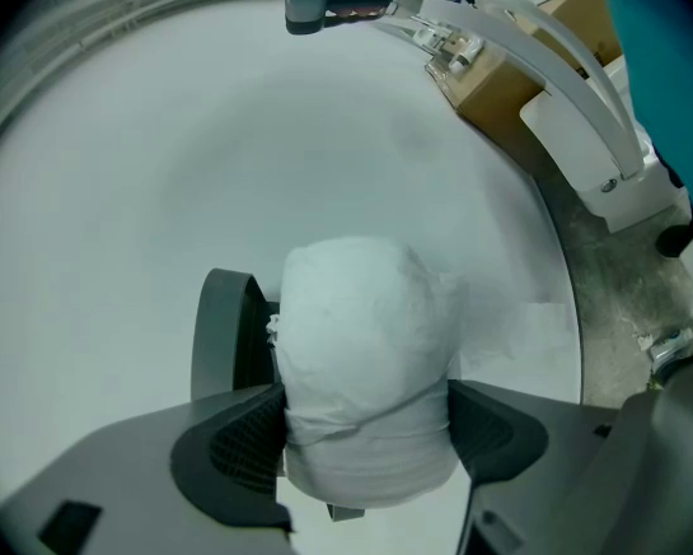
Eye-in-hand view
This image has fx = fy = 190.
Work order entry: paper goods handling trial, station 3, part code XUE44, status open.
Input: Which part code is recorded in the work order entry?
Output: Part code XUE44
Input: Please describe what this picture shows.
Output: A wrist-mounted view shows two dark-padded gripper fingers around a white, paper-like bundle above a white table, with a dark grey curved object beside it and a brown box and white equipment in the background.
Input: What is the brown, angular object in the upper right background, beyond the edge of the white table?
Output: It appears to be a cardboard box.
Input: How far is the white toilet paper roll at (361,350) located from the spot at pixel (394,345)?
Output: about 1.3 centimetres
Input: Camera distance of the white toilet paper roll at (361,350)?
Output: about 6.5 centimetres
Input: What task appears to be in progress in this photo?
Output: The gripper appears to be grasping a soft white bundle at a white table.
